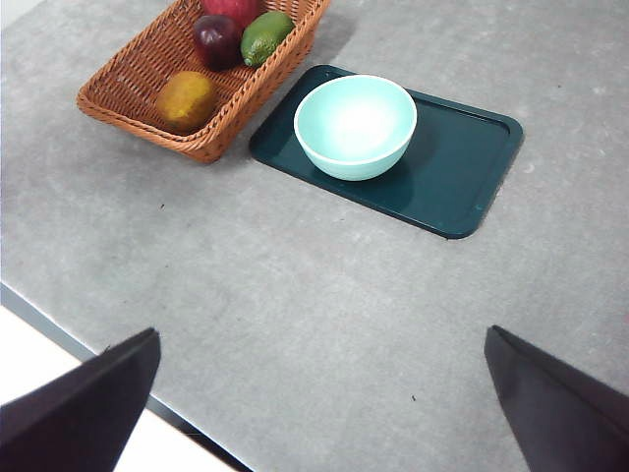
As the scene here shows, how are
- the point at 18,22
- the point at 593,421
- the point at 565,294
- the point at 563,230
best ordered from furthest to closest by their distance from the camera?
the point at 18,22, the point at 563,230, the point at 565,294, the point at 593,421

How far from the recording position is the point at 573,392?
86 millimetres

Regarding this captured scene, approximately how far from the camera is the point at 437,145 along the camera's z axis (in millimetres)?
476

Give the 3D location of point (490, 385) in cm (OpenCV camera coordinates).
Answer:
(13.1, 11.8, 34.8)

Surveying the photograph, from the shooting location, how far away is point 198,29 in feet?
1.747

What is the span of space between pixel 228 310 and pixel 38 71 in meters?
0.502

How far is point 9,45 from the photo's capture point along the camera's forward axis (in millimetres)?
688

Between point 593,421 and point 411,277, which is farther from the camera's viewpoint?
point 411,277

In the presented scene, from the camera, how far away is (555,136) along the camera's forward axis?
46.6cm

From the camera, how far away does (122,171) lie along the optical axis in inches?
20.34

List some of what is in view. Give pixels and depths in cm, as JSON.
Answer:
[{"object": "dark red-purple fruit", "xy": [216, 39], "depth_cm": 53.0}, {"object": "green fruit", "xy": [265, 35], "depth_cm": 52.4}, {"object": "bowl", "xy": [357, 127], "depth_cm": 48.5}, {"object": "plate", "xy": [471, 157], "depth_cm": 46.1}]

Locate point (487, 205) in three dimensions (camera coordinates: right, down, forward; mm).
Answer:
(159, -29, 426)

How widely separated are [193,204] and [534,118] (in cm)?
38.0

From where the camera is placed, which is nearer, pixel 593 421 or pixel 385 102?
pixel 593 421

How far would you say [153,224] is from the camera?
471 mm

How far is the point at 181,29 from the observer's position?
57.2cm

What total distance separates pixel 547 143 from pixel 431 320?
9.20 inches

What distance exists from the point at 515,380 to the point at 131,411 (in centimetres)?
9.2
